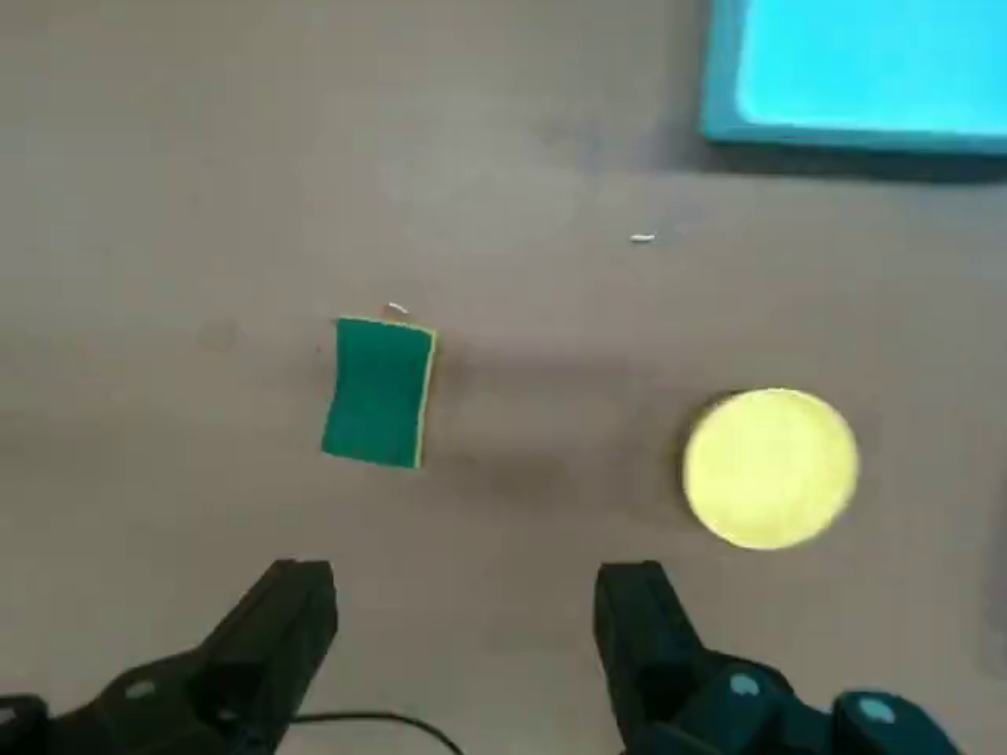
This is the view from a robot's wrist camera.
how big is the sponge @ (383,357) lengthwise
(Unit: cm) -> Somewhere around 10.7cm.
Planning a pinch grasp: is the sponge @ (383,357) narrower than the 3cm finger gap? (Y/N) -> N
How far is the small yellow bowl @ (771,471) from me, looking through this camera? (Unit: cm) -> I'd estimate 45.5cm.
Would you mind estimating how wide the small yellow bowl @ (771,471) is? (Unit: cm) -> Around 12.0cm across.
